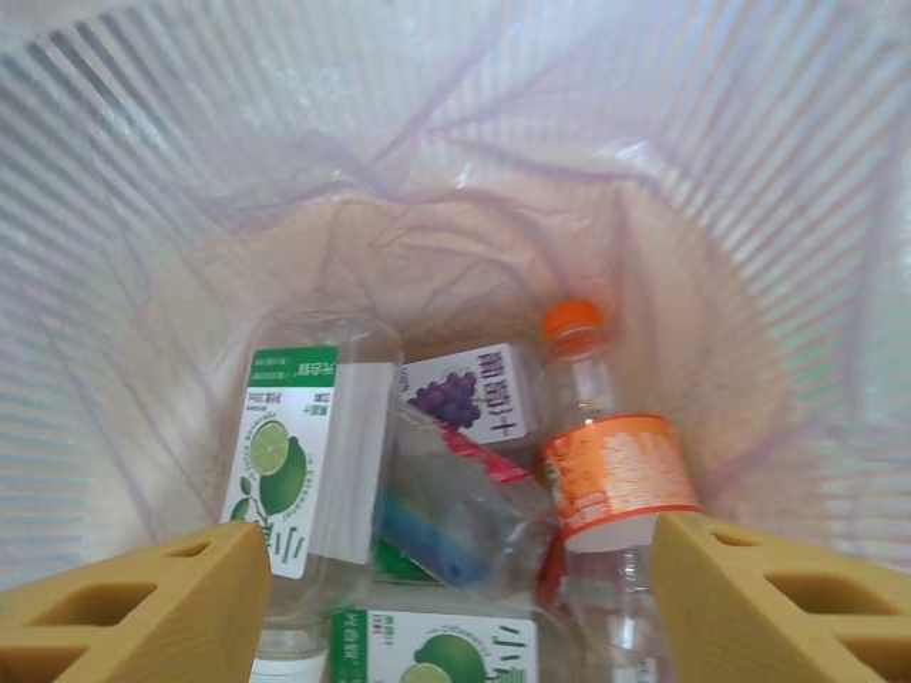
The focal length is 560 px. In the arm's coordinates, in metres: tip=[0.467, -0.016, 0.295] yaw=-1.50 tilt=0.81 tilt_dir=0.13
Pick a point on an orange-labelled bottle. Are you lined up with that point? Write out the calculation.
Orange-labelled bottle: pixel (619, 477)
Going straight down, the gripper lands at: (474, 542)
Offset right in the picture: about 0.057 m
Offset up in the picture: about 0.024 m
Picture right, in the arm's axes = (cos(yaw), sin(yaw)) = (cos(-1.50), sin(-1.50)) = (0.071, -0.997)
Picture up, in the arm's axes = (-sin(yaw), cos(yaw)) = (0.997, 0.071)
Move = offset right * picture right + offset up * picture up = 0.057 * (0.071, -0.997) + 0.024 * (0.997, 0.071) = (0.028, -0.055) m
Target = tip + move = (0.467, -0.016) + (0.028, -0.055) = (0.495, -0.071) m
Length of the move = sqrt(0.028^2 + (-0.055)^2) = 0.062 m
Lined up (within 0.02 m)? 0.062 >= 0.02, so no
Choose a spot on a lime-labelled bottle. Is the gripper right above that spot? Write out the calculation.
Lime-labelled bottle: pixel (285, 477)
Going straight down, the gripper lands at: (474, 542)
Offset right in the picture: about -0.076 m
Offset up in the picture: about 0.024 m
Picture right, in the arm's axes = (cos(yaw), sin(yaw)) = (cos(-1.50), sin(-1.50)) = (0.071, -0.997)
Picture up, in the arm's axes = (-sin(yaw), cos(yaw)) = (0.997, 0.071)
Move = offset right * picture right + offset up * picture up = -0.076 * (0.071, -0.997) + 0.024 * (0.997, 0.071) = (0.019, 0.077) m
Target = tip + move = (0.467, -0.016) + (0.019, 0.077) = (0.486, 0.061) m
Length of the move = sqrt(0.019^2 + 0.077^2) = 0.079 m
Lined up (within 0.02 m)? 0.079 >= 0.02, so no
